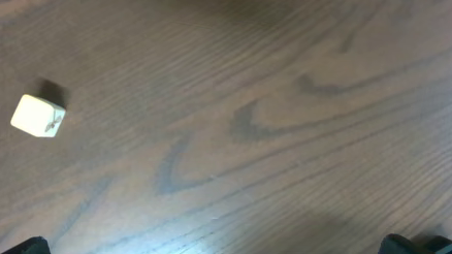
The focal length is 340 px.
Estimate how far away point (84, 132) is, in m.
0.33
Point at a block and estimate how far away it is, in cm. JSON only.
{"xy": [39, 115], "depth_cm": 29.7}
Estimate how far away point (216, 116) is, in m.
0.33
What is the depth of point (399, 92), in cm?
33.5
